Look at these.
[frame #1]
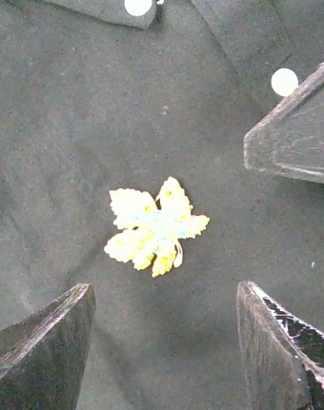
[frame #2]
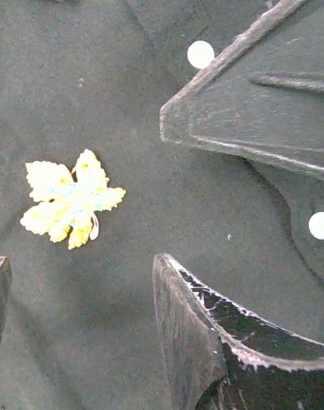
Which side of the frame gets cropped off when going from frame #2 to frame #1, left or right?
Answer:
right
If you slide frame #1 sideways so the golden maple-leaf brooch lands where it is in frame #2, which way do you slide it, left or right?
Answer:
left
